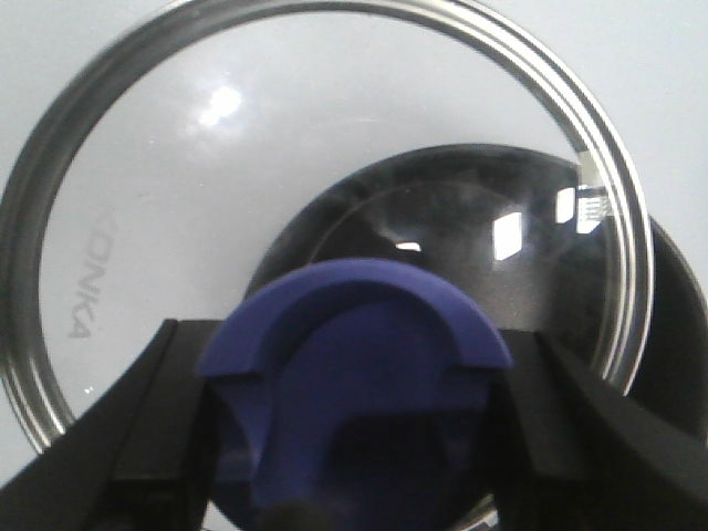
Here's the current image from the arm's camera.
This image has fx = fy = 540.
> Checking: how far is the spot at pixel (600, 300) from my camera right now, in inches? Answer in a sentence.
The spot at pixel (600, 300) is at a depth of 7.4 in.
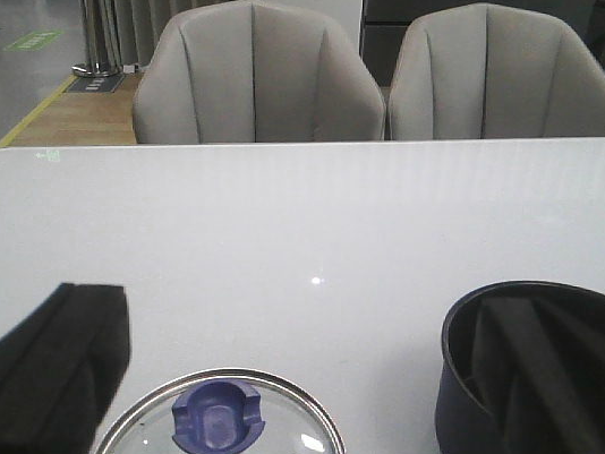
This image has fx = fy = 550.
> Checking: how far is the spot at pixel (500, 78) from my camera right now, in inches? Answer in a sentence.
The spot at pixel (500, 78) is at a depth of 46.5 in.
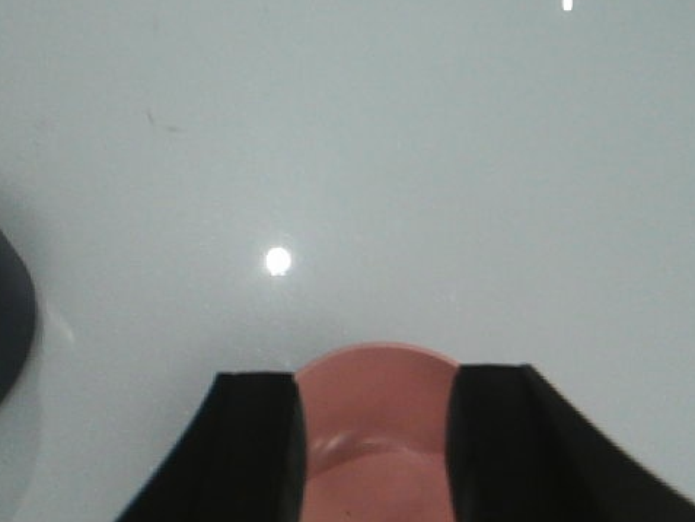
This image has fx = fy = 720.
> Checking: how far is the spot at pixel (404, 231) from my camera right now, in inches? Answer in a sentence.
The spot at pixel (404, 231) is at a depth of 18.2 in.
